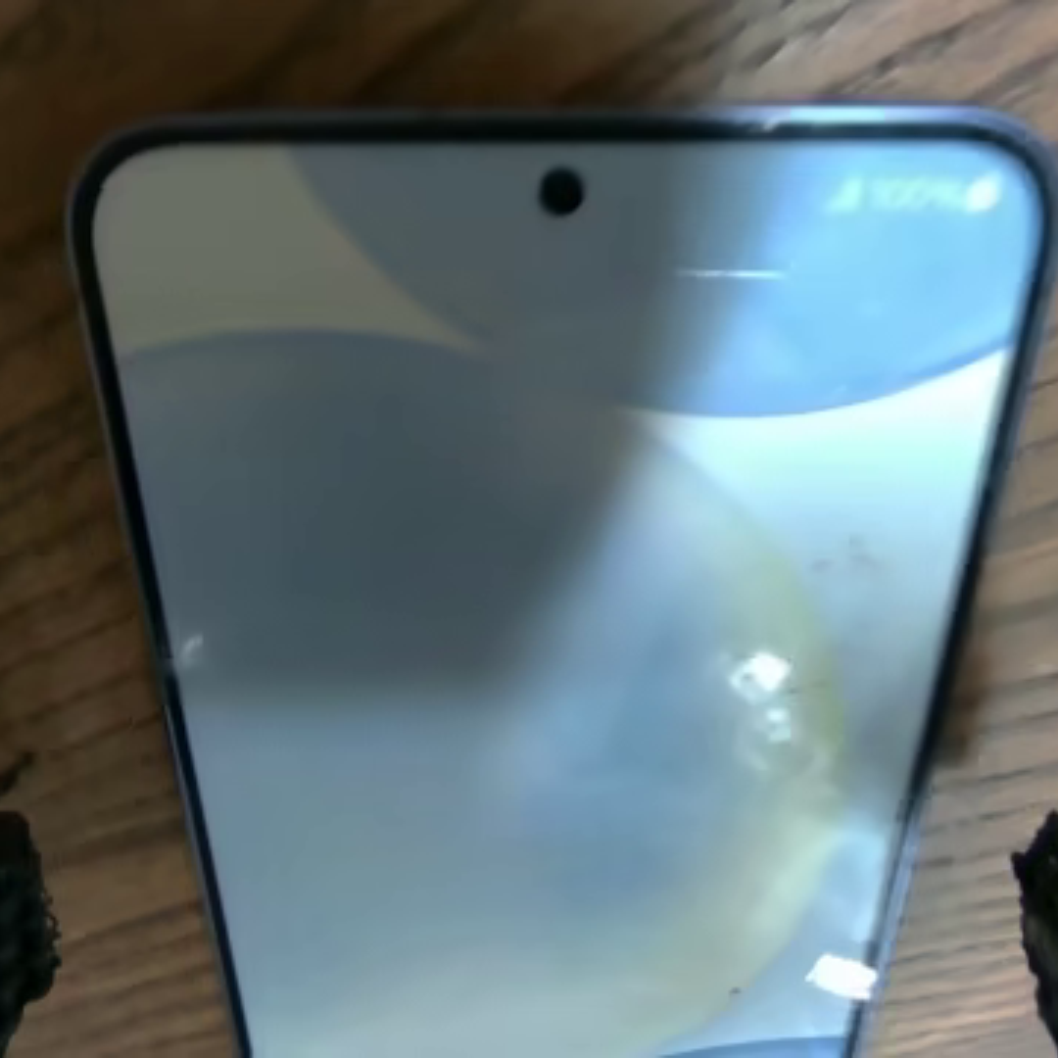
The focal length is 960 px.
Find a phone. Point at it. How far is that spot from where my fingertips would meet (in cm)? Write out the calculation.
Where the fingertips would meet: at (502, 868), depth ≈ 9.5 cm
Phone: at (553, 589), depth ≈ 9.3 cm
Forward = object depth - fingertip depth = 9.3 - 9.5 = -0.2 cm
Right of the fingertips ≈ 0.5 cm
Down from the fingertips ≈ -2.8 cm
Straight-line distance = √(forward² + right² + down²) = √((-0.2)² + 0.5² + (-2.8)²) = 2.9 cm
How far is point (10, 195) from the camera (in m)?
0.078
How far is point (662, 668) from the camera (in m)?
0.097
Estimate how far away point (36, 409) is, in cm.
8.6
